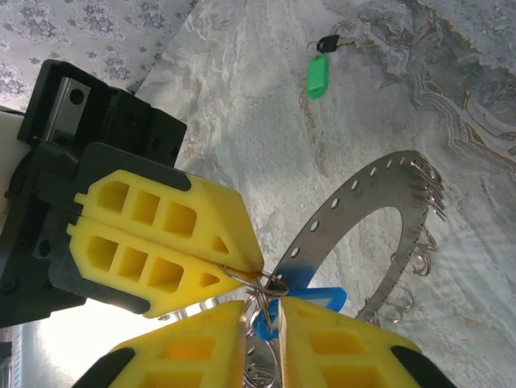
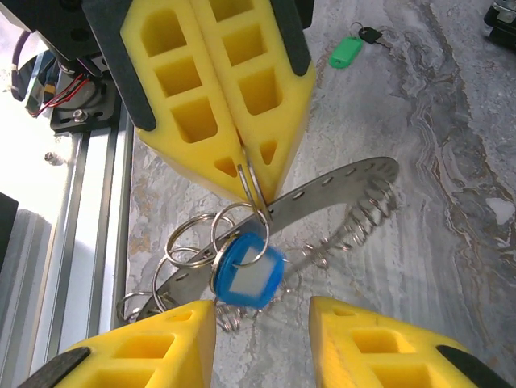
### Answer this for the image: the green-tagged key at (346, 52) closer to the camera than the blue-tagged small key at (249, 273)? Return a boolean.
False

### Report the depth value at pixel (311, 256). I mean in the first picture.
5 inches.

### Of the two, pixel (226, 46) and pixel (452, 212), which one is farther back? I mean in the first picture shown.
Pixel (226, 46).

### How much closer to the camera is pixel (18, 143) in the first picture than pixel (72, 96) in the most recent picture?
8 inches.

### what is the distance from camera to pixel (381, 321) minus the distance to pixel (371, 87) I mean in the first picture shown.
-2 inches.

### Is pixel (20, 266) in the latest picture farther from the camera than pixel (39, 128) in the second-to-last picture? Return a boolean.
True

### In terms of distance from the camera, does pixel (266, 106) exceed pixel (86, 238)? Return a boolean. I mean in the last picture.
False

